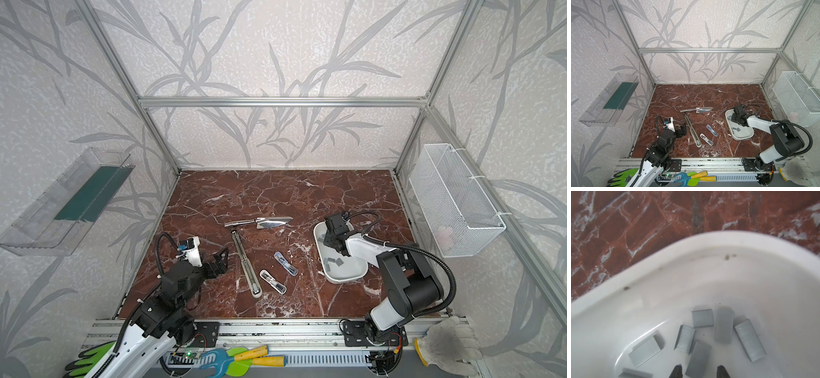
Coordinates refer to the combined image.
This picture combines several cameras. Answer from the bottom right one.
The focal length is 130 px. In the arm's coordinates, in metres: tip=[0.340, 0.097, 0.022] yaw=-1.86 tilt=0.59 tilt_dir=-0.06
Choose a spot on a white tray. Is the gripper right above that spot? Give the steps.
White tray: pixel (697, 240)
Going straight down, the gripper lands at: (697, 366)
Error right in the image ~ 0.009 m
Error up in the image ~ 0.064 m
Image right, in the arm's axes = (cos(yaw), sin(yaw)) = (cos(-1.86), sin(-1.86)) = (-0.285, -0.958)
Image up, in the arm's axes = (-sin(yaw), cos(yaw)) = (0.958, -0.285)
Move = error right * image right + error up * image up = 0.009 * (-0.285, -0.958) + 0.064 * (0.958, -0.285) = (0.059, -0.027) m
Target = tip + move = (0.340, 0.097) + (0.059, -0.027) = (0.399, 0.070) m
Distance to move = sqrt(0.059**2 + (-0.027)**2) = 0.065 m
Lined up (within 0.02 m)? 0.065 >= 0.02, so no
